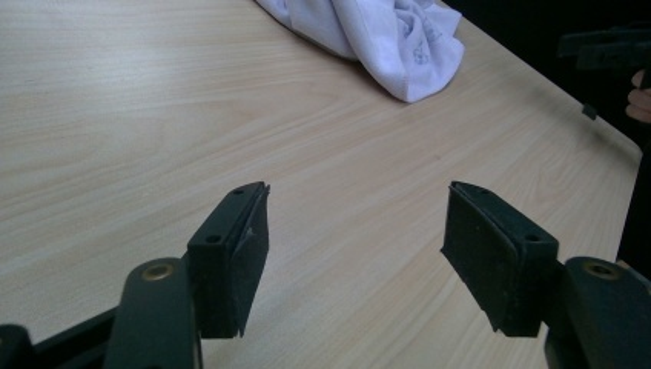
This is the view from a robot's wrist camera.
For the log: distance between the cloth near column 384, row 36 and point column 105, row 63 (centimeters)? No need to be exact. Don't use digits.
twenty-two centimetres
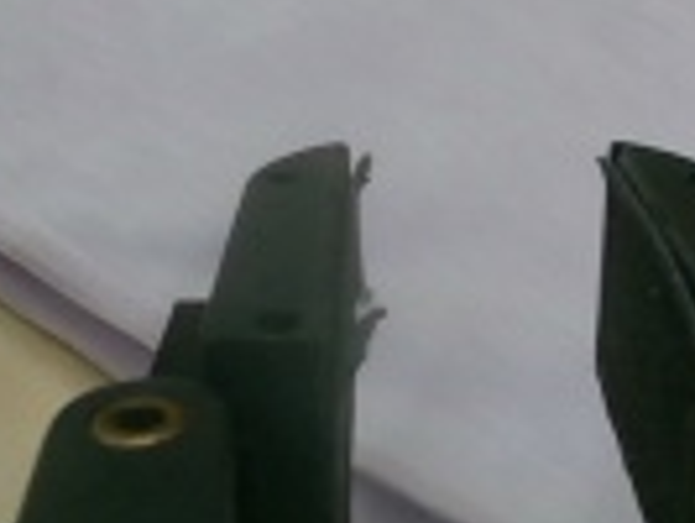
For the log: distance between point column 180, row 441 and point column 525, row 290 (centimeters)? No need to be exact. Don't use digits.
fourteen centimetres
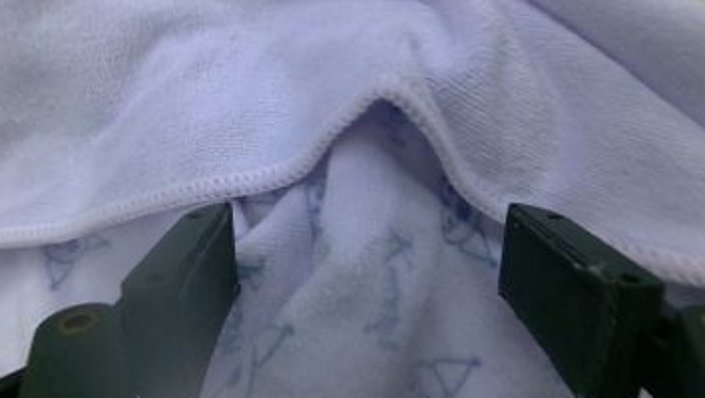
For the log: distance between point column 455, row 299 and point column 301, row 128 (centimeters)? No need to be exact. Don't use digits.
seven centimetres
